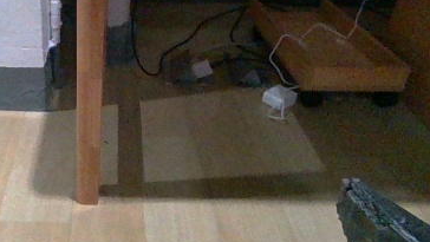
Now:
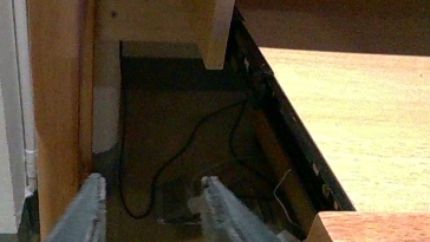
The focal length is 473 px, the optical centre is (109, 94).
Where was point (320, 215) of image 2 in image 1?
moved
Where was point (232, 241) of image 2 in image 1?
on the gripper
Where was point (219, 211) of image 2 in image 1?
on the gripper
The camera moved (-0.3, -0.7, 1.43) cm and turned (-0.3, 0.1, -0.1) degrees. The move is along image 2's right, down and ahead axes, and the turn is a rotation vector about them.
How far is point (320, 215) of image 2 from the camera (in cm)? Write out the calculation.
In image 1: it moved, so can't triangulate
Depth ≈ 16.7 cm
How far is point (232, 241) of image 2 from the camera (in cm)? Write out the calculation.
In image 1: it moves with the camera, so can't triangulate
Depth ≈ 8.0 cm
